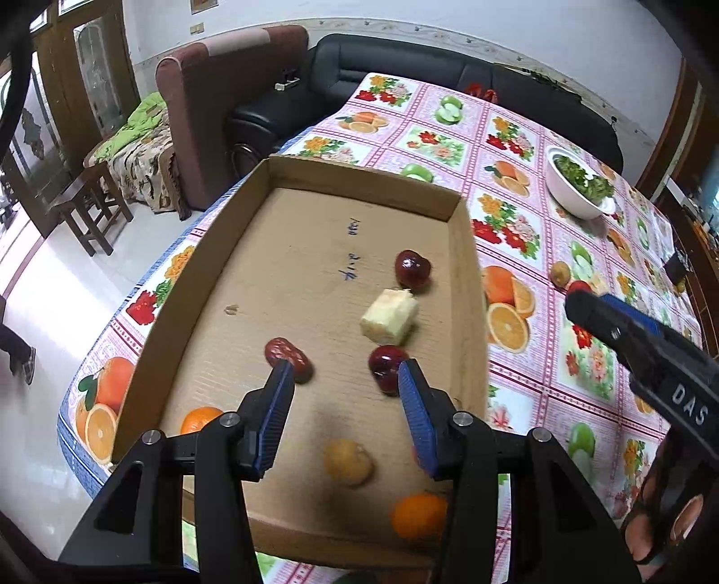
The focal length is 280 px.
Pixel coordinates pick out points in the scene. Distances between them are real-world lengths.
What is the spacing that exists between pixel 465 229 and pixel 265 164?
8.08 inches

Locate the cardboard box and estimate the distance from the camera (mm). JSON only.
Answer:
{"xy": [463, 252], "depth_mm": 222}

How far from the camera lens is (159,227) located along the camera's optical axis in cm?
134.3

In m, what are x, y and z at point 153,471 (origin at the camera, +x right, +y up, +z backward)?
(-0.052, -0.048, -0.050)

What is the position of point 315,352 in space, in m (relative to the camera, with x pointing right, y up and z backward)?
(-0.020, -0.039, -0.184)

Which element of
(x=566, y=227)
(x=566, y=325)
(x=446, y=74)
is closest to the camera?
(x=566, y=325)

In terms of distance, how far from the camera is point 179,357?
0.558ft

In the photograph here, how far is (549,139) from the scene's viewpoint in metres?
0.364

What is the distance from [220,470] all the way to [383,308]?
136 mm

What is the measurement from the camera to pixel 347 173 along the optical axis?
0.255 metres

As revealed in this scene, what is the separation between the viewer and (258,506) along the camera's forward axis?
4.93 inches

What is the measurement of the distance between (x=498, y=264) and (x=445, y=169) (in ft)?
0.530

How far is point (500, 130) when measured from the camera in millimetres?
377

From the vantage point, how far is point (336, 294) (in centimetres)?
20.9

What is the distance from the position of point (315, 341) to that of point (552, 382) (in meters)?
0.204

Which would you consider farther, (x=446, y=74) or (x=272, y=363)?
(x=446, y=74)

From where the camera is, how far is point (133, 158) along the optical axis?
1.159m

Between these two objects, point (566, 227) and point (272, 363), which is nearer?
point (272, 363)

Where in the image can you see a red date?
(288, 357)

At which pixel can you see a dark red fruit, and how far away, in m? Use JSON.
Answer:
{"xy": [385, 366], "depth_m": 0.160}
